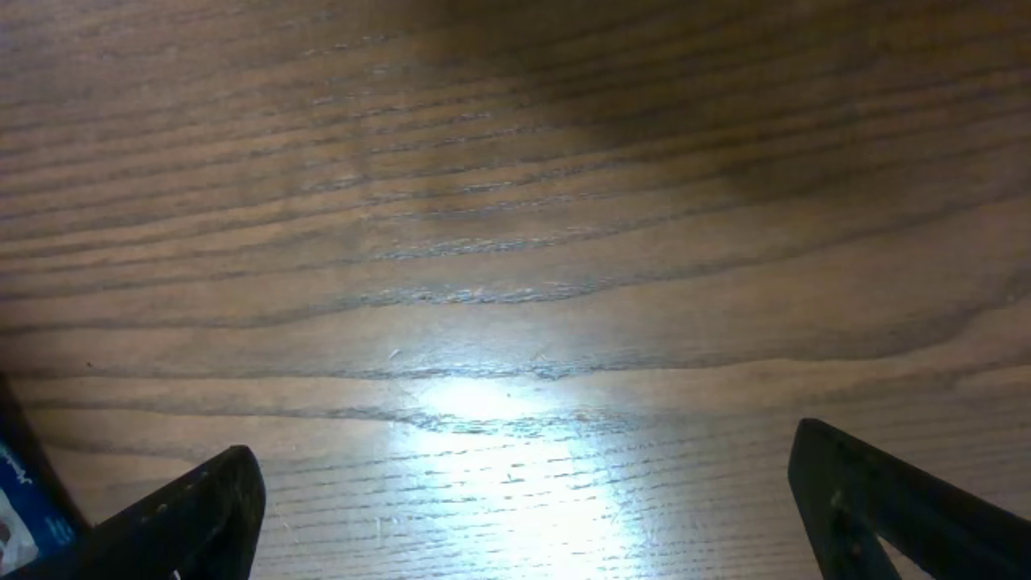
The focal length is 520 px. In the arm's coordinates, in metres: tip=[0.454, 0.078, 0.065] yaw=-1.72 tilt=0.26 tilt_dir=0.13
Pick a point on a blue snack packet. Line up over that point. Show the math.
Blue snack packet: at (37, 532)
Where the gripper would land: (528, 357)
Offset right in the image ≈ -0.174 m
Offset up in the image ≈ -0.068 m
Image right, in the arm's axes = (cos(yaw), sin(yaw)) = (cos(-1.72), sin(-1.72)) = (-0.149, -0.989)
Image up, in the arm's axes = (-sin(yaw), cos(yaw)) = (0.989, -0.149)
Move = offset right × image right + offset up × image up = -0.174 × (-0.149, -0.989) + (-0.068) × (0.989, -0.149) = (-0.041, 0.182) m
Target = tip + move = (0.454, 0.078) + (-0.041, 0.182) = (0.413, 0.260) m
Length of the move = √((-0.041)² + 0.182²) = 0.187 m
Lined up before moving (within 0.02 m)? 0.187 ≥ 0.02, so no
